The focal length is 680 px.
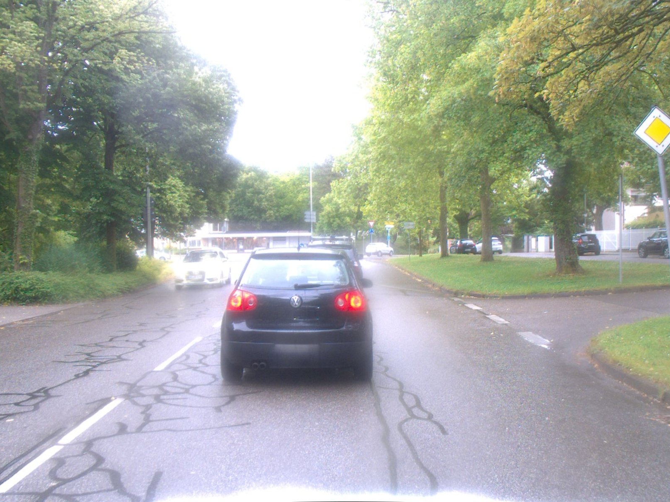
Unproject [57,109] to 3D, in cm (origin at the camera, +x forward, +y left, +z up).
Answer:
(2406, 981, 477)

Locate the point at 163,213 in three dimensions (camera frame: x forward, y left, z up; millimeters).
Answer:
(48541, 12223, 2516)

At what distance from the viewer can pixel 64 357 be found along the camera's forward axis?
31.9 ft

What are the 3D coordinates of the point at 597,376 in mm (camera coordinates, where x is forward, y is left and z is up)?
(8193, -3194, -1456)

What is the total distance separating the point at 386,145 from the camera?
3354 cm

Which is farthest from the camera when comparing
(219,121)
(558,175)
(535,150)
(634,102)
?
(219,121)

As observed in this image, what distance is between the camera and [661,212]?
5528 centimetres

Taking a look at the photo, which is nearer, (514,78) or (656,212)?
(514,78)

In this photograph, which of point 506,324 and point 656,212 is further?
point 656,212

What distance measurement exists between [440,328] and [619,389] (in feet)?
17.3

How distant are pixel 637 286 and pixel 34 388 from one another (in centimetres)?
1604

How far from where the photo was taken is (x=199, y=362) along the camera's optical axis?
891 cm

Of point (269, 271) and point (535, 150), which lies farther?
point (535, 150)

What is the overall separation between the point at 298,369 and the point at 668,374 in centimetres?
403

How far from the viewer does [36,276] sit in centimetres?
2000

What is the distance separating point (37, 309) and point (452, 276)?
52.4ft

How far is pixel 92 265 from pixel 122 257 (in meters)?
6.10

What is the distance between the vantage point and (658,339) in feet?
30.8

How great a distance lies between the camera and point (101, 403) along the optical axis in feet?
22.5

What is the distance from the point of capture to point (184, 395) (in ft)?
22.7

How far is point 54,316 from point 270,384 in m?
10.9

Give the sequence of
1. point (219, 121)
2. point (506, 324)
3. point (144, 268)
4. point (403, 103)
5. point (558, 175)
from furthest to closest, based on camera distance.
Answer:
point (403, 103)
point (144, 268)
point (219, 121)
point (558, 175)
point (506, 324)

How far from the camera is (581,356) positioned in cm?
954
